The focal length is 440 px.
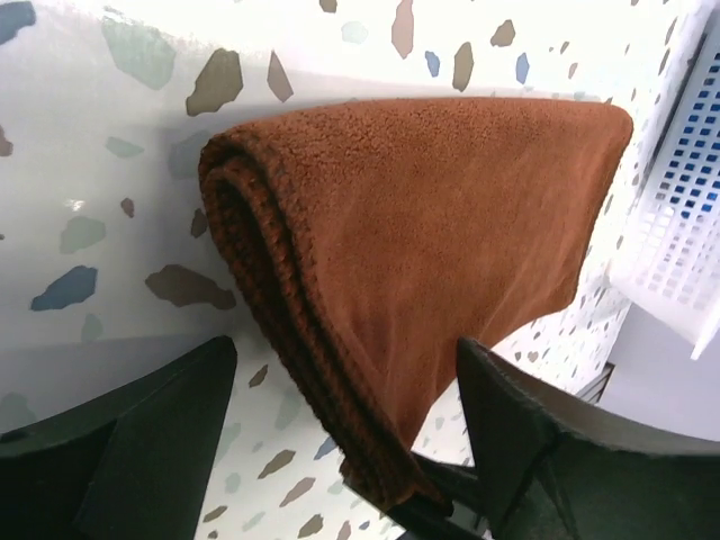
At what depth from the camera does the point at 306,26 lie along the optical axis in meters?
0.128

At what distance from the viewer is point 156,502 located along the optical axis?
92 millimetres

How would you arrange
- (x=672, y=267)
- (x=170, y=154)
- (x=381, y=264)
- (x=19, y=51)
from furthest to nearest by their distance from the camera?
(x=672, y=267), (x=381, y=264), (x=170, y=154), (x=19, y=51)

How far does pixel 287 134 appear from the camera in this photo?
0.110 m

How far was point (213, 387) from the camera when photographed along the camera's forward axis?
126mm

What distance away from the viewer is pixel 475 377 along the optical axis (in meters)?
0.122

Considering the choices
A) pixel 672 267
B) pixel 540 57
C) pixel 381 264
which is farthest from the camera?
pixel 672 267

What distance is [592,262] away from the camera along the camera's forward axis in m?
0.423

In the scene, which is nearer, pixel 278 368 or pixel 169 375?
pixel 169 375

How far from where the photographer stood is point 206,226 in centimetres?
13.0

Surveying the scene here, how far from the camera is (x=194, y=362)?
11.6 cm

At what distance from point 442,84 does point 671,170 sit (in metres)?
0.358

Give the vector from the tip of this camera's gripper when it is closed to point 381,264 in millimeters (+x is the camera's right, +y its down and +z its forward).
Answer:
(13, -28, 12)

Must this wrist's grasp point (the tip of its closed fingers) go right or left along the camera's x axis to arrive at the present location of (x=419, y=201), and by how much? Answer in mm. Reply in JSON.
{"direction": "right", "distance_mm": 27}

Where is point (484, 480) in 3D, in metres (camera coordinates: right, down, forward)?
(0.031, 0.054, 0.114)

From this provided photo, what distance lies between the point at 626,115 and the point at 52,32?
12.35 inches

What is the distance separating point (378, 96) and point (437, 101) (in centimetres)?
2.2

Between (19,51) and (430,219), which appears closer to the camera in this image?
(19,51)

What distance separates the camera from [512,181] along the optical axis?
0.209 m

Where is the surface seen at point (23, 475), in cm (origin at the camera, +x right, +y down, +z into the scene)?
(-4.4, 2.6, 5.6)

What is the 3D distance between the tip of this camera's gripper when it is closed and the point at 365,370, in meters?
0.027

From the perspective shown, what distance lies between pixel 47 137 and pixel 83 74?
0.016 m

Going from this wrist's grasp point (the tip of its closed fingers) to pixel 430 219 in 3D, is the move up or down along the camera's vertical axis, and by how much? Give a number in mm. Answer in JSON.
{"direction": "up", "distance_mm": 46}

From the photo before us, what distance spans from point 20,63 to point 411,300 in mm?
139

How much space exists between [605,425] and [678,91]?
466 millimetres

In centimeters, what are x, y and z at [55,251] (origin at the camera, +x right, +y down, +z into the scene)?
(-7.5, -0.5, 10.5)

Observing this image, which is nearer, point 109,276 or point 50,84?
point 50,84
